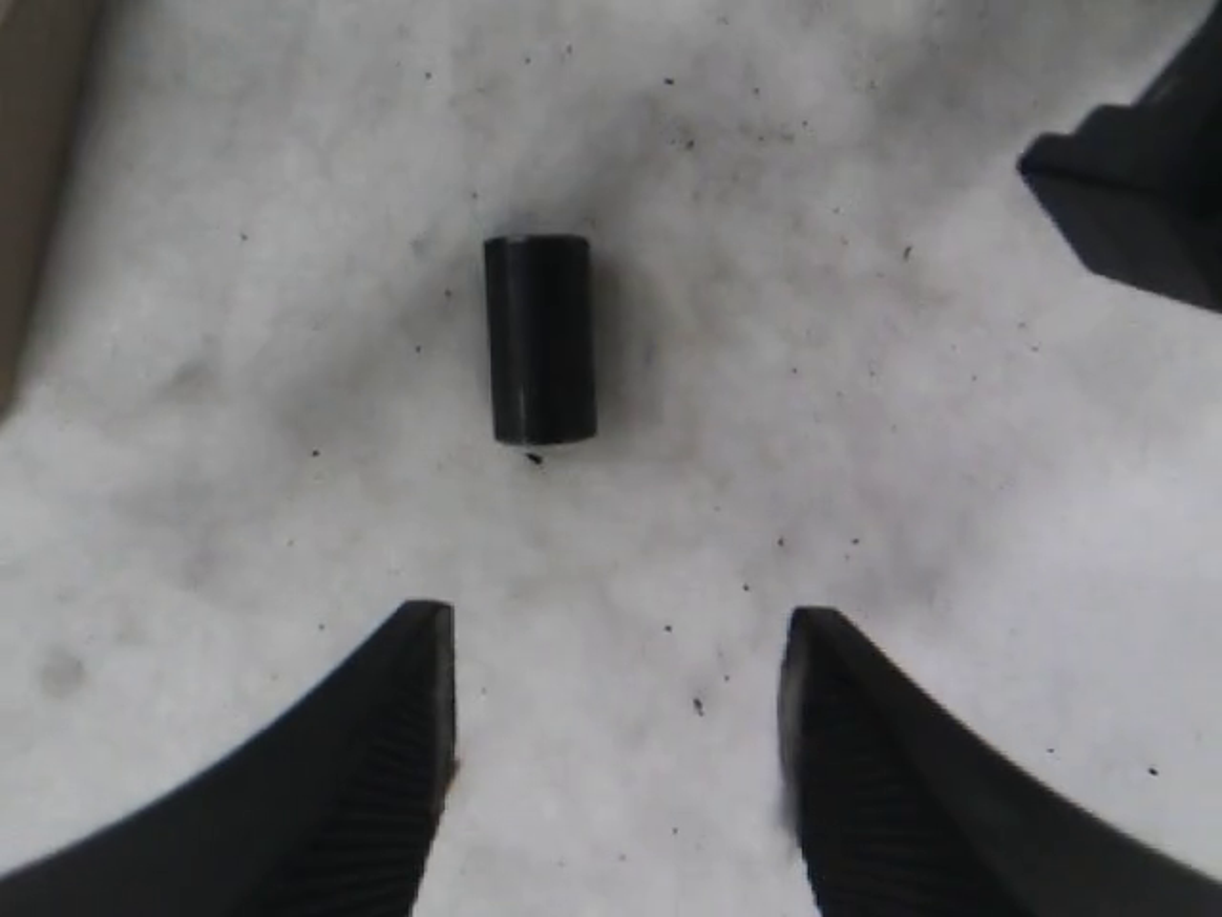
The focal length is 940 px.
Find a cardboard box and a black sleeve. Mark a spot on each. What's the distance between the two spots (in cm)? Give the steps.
Cardboard box: pixel (35, 172), depth ≈ 14.8 cm
Black sleeve: pixel (539, 339), depth ≈ 14.6 cm
Difference across the image ≈ 8.2 cm
Depth difference = 14.8 - 14.6 = 0.2 cm
Straight-line distance = √(difference across the image² + depth difference²) = √(8.2² + 0.2²) = 8.2 cm
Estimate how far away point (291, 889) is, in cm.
6.2
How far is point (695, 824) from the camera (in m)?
0.175
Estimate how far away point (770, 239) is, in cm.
16.4
